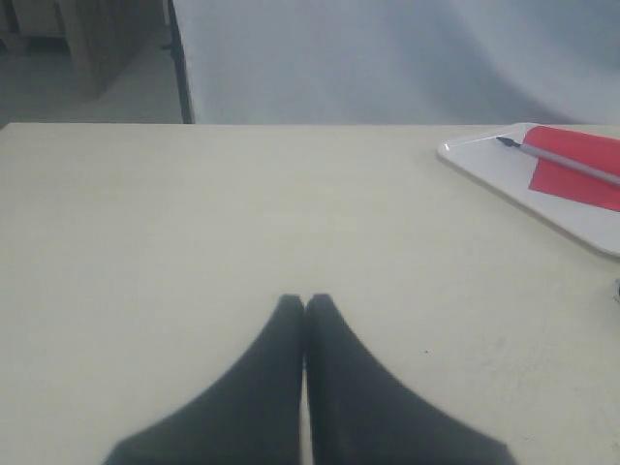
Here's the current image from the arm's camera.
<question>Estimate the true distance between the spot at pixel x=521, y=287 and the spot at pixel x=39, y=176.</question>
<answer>50.5 centimetres.</answer>
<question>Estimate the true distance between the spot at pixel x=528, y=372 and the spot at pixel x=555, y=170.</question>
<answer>31.2 centimetres.</answer>
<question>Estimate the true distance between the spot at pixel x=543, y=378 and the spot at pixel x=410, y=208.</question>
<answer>21.5 centimetres.</answer>
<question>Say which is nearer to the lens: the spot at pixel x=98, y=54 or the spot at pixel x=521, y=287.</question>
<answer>The spot at pixel x=521, y=287.</answer>
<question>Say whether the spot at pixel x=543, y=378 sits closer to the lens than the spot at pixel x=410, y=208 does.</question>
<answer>Yes.</answer>
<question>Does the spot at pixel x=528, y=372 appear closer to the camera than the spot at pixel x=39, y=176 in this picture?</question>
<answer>Yes.</answer>
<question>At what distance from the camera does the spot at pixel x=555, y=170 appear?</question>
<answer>55.6 centimetres.</answer>
